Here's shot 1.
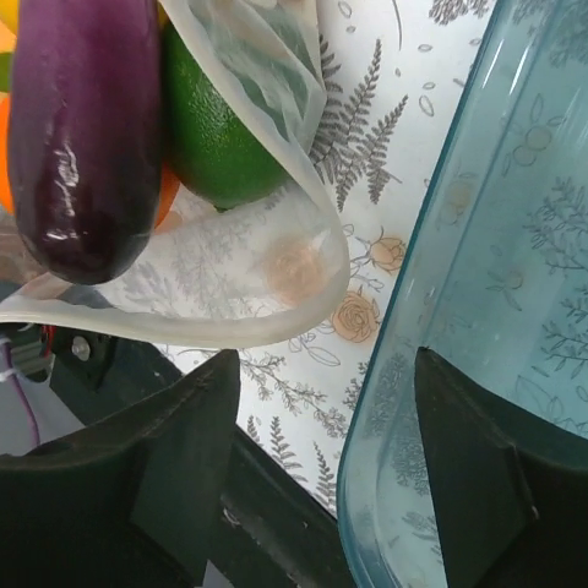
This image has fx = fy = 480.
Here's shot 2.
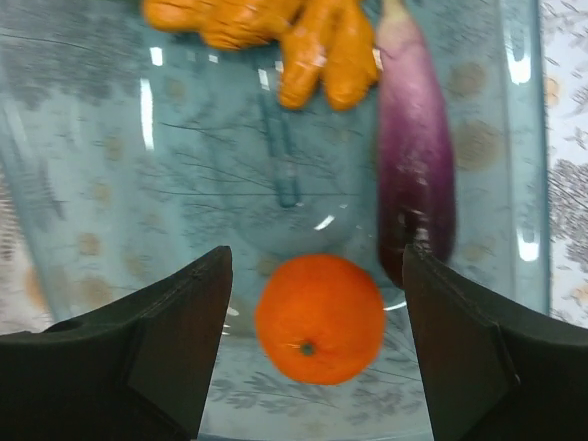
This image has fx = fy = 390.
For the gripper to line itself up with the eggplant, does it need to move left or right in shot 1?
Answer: left
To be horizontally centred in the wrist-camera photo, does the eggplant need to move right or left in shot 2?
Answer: left
